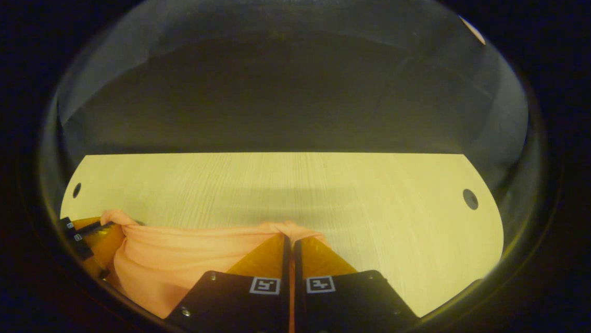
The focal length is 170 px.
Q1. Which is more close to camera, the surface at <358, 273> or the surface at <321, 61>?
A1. the surface at <358, 273>

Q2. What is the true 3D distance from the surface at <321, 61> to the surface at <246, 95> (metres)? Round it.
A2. roughly 0.13 m

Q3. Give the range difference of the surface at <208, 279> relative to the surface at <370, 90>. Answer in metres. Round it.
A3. roughly -0.15 m

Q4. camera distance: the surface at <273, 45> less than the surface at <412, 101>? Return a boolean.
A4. true

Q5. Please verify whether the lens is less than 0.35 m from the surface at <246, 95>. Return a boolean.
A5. true

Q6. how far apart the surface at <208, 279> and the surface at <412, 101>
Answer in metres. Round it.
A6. roughly 0.35 m

